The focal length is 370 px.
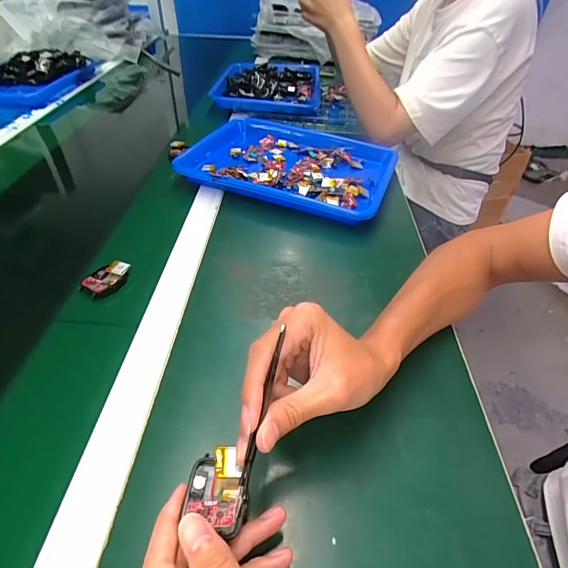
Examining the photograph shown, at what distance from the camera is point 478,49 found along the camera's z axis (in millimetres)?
628

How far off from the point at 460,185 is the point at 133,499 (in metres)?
0.892

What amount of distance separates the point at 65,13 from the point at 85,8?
57mm

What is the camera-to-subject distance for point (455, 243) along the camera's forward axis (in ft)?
1.378

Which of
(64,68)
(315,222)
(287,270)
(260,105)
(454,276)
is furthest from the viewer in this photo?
(64,68)

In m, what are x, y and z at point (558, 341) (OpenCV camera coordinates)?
(0.981, 0.205, 1.314)

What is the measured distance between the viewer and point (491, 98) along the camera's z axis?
71.8 cm

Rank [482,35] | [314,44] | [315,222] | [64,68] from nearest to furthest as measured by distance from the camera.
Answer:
[315,222] < [482,35] < [64,68] < [314,44]

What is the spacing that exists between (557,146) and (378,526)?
2.696 metres

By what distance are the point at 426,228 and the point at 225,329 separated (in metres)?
0.678

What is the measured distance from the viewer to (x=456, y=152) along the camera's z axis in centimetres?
83.7

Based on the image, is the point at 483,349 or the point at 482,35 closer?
the point at 482,35

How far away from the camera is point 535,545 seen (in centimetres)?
39.8

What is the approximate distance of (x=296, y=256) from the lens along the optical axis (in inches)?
19.06

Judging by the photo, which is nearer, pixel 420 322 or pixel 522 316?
pixel 420 322

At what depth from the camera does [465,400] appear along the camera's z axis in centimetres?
35.2

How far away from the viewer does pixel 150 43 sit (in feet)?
4.426

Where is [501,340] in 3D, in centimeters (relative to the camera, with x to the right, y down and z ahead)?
(74.6, 19.4, 126.2)

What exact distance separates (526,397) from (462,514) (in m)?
1.077

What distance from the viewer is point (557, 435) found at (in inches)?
41.09

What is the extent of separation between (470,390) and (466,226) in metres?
0.684

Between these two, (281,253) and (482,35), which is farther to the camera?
(482,35)

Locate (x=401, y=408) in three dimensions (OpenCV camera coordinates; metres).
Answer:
(0.107, 0.113, 0.334)
